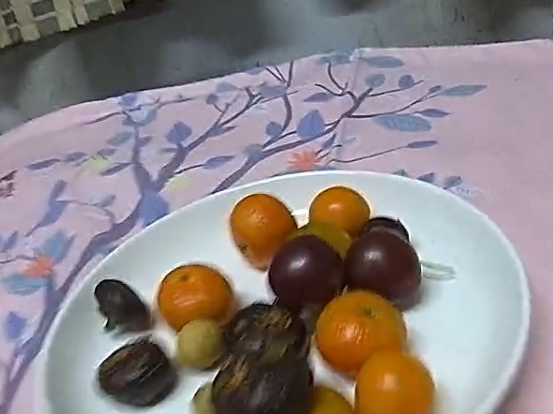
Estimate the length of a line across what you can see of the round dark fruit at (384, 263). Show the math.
Physical size ≈ 3.9 cm
Edge pixels: (350, 251), (421, 277)
Size in the image = √((421 − 350)² + (277 − 251)²) = 76 px
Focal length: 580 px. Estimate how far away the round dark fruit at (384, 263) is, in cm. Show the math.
Depth = focal length × physical size / size in the image = 580 × 3.9 / 76 = 29.8 cm
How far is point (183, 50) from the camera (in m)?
1.068
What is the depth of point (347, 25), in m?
0.952
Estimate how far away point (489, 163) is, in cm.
38.2
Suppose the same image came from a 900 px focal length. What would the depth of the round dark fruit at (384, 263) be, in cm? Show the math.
Depth = focal length × physical size / size in the image = 900 × 3.9 / 76 = 46.2 cm
